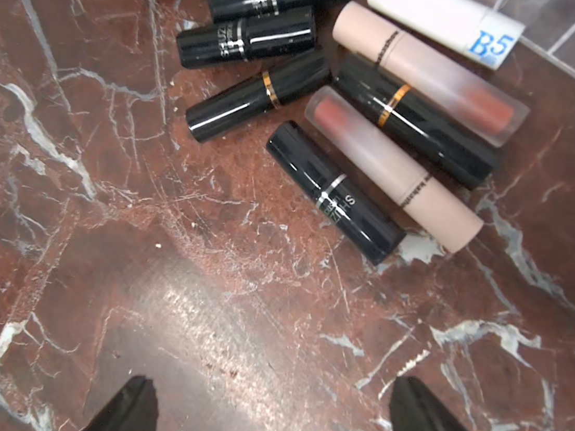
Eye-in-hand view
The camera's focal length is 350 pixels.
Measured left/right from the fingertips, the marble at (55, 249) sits 14.3 centimetres left.
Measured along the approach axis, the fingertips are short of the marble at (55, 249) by 12.7 centimetres.
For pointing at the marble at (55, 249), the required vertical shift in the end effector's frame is down.
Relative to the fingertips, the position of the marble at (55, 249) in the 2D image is higher.
